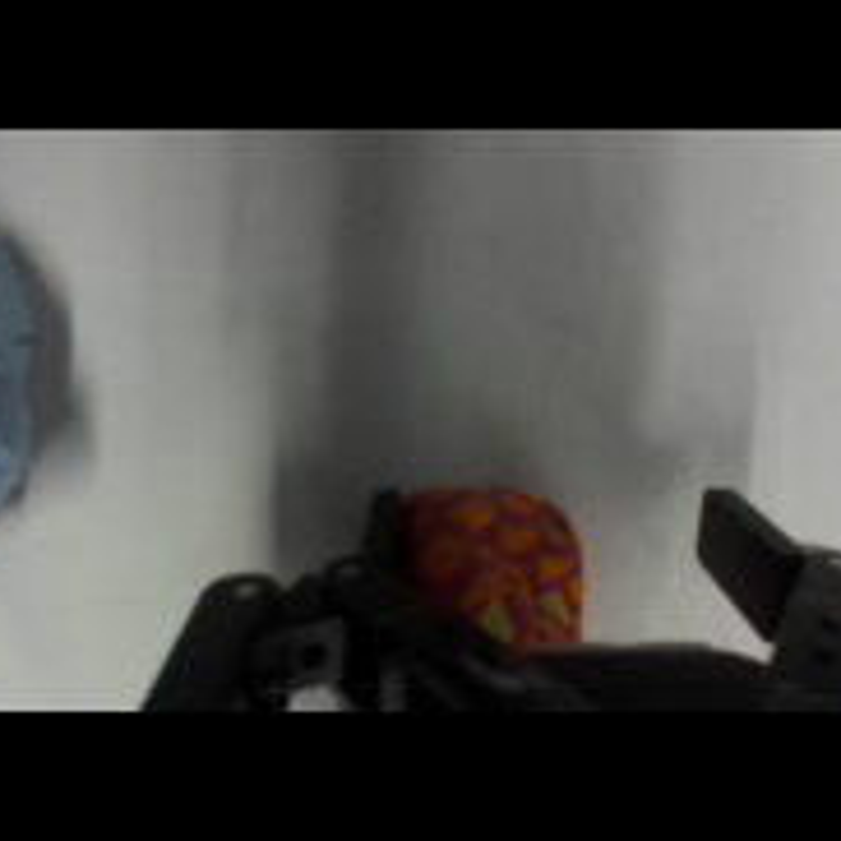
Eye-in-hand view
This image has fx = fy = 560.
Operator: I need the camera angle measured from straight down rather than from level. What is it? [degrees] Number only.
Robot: 6
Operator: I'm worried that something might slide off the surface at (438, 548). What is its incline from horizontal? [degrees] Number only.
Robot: 44
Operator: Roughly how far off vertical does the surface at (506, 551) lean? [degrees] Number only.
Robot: 51
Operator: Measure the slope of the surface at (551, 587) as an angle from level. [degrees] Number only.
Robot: 35
